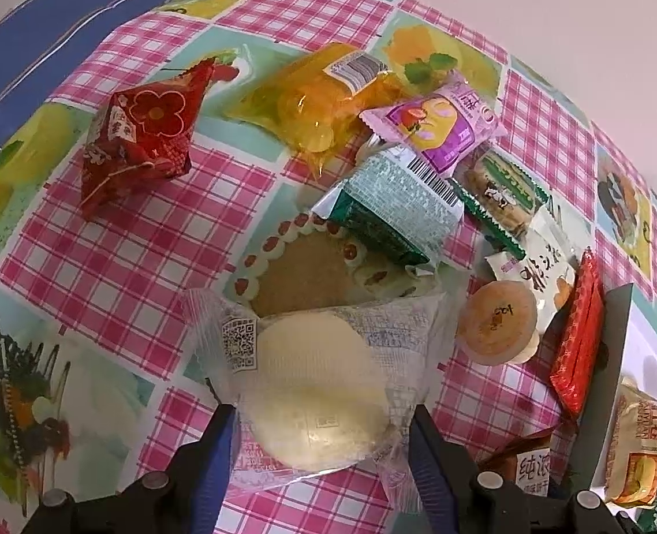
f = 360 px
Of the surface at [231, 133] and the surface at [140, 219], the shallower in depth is the surface at [140, 219].
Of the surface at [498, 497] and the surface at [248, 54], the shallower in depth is the surface at [498, 497].
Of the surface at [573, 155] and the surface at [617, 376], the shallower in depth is the surface at [617, 376].
